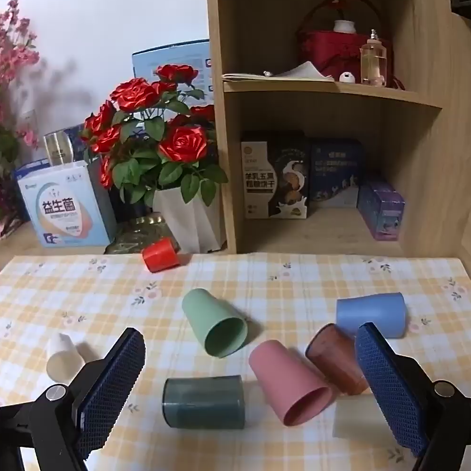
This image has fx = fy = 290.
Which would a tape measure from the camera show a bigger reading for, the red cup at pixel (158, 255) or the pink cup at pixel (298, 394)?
the red cup
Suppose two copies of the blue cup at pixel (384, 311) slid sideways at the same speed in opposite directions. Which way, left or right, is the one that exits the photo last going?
left
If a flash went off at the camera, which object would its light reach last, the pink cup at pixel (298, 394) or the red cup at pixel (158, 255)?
the red cup
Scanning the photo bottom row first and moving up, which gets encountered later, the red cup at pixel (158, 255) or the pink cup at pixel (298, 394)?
the red cup
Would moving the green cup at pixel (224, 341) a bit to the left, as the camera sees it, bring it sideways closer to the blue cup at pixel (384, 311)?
no
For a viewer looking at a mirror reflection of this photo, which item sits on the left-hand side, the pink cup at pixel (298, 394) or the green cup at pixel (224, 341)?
the pink cup
